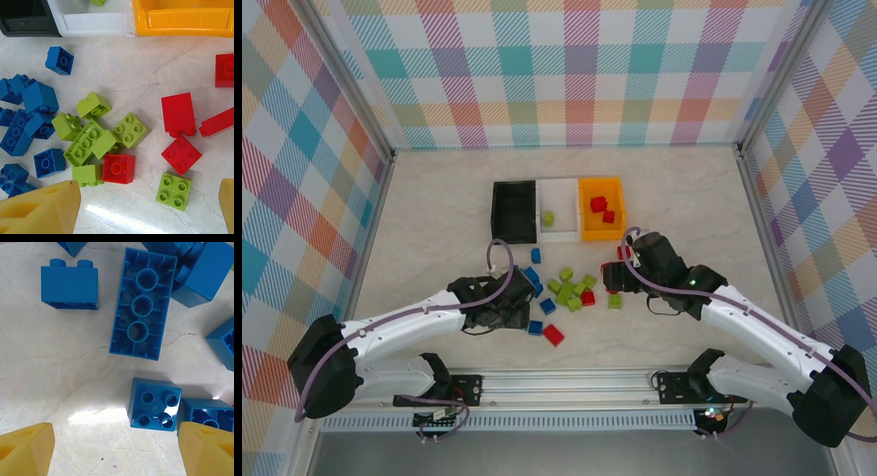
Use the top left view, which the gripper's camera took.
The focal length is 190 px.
### Lateral offset direction of the red lego at x=181, y=154 relative to the TCP: left or right?
Right.

### What's the along-axis gap between the gripper tips and the red lego at x=181, y=154?
0.100 m.

